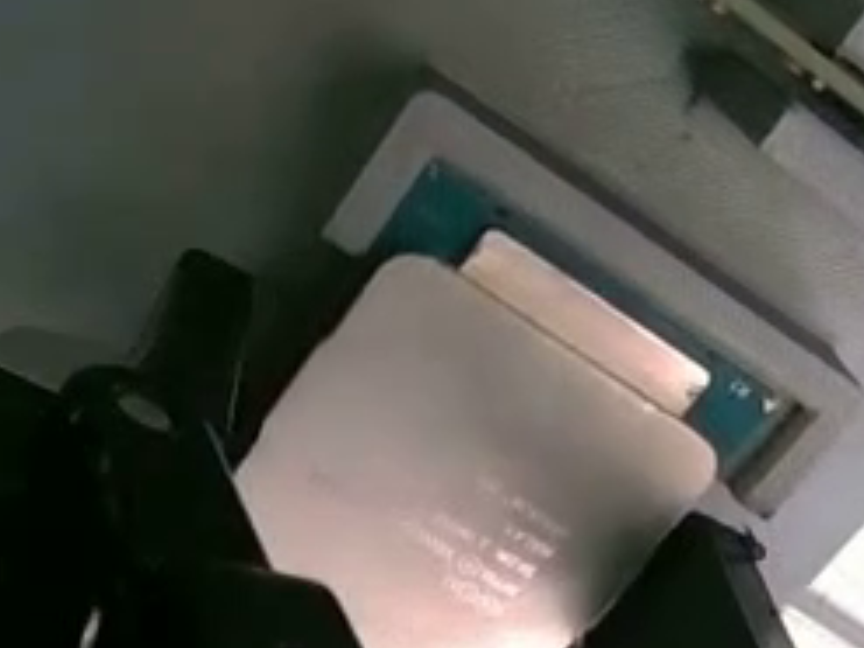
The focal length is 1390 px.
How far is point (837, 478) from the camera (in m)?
0.160
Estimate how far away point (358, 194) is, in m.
0.134
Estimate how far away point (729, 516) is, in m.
0.160
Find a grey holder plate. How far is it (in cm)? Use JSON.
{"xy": [120, 5], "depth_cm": 13.8}
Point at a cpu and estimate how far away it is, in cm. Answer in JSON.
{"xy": [470, 502], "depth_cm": 14.7}
